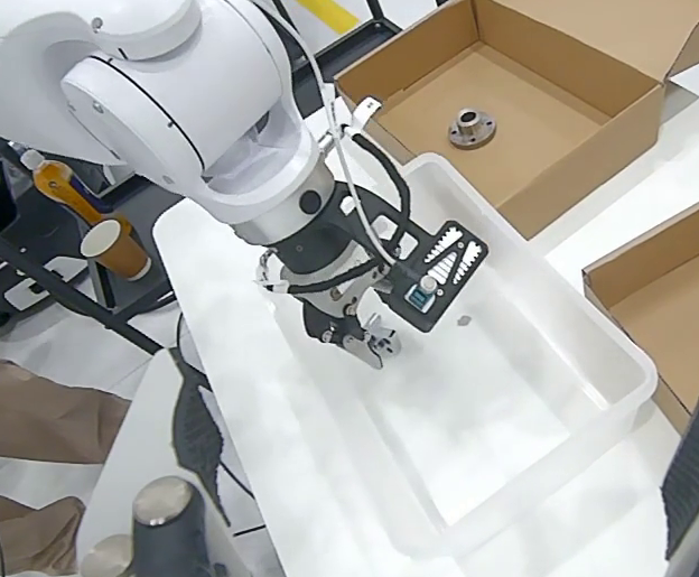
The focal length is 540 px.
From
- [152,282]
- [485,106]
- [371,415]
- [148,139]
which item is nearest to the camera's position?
[148,139]

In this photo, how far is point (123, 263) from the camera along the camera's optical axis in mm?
1029

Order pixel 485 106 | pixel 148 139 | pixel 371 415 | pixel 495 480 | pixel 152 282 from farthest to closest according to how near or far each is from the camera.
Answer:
pixel 152 282
pixel 485 106
pixel 371 415
pixel 495 480
pixel 148 139

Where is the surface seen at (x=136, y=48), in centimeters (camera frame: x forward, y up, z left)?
(28.0, 11.1, 10.0)

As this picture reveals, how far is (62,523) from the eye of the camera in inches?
47.41

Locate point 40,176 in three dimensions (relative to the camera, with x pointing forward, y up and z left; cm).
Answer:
(102.3, 18.0, 50.8)

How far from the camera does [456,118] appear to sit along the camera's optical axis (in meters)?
0.610

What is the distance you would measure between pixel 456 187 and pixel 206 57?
0.230 metres

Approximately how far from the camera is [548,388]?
41.9 cm

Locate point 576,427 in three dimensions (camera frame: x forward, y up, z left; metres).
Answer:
(0.394, -0.114, -0.171)

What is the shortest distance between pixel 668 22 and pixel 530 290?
356 mm

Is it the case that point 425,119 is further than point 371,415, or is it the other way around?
point 425,119

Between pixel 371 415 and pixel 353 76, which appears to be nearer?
pixel 371 415

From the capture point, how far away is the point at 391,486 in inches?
17.18

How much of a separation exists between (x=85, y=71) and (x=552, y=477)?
0.360m

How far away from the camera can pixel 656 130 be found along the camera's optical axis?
0.484m

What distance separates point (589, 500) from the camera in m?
0.364

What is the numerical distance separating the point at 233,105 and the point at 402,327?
0.266m

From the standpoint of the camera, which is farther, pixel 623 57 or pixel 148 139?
pixel 623 57

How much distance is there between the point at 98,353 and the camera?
160.3cm

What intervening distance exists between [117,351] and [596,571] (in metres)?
1.457

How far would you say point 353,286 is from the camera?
0.406 metres

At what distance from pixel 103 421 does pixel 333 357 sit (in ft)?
2.558
